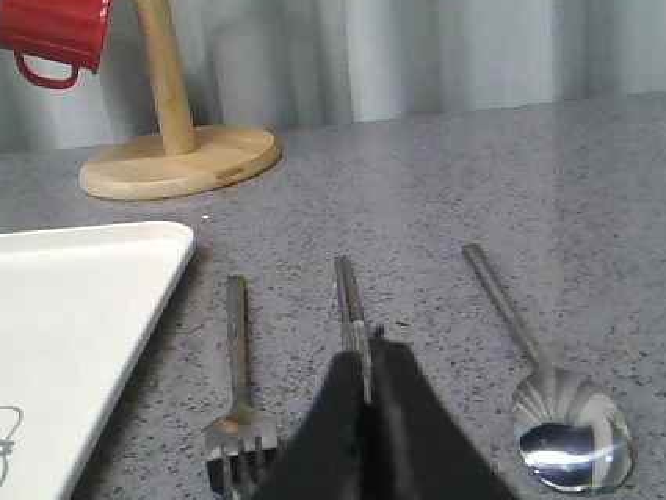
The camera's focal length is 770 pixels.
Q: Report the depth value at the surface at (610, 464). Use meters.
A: ~0.249m.
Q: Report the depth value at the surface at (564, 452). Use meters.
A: ~0.249m.
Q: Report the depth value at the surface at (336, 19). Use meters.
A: ~0.627m.
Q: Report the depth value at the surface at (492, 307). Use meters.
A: ~0.350m.
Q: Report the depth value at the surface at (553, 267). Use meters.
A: ~0.377m.
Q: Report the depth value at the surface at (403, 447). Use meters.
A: ~0.086m.
